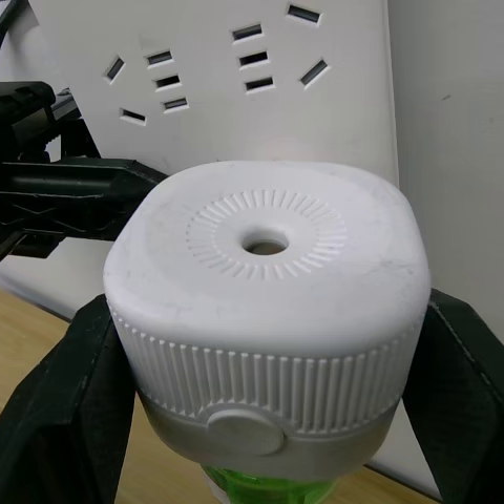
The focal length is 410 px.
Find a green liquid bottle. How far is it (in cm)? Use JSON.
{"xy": [258, 487], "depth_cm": 8.7}
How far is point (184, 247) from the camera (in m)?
0.075
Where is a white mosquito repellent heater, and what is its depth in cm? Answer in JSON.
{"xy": [265, 284], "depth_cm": 6.6}
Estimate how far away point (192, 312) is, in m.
0.062
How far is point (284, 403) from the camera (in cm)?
6.4
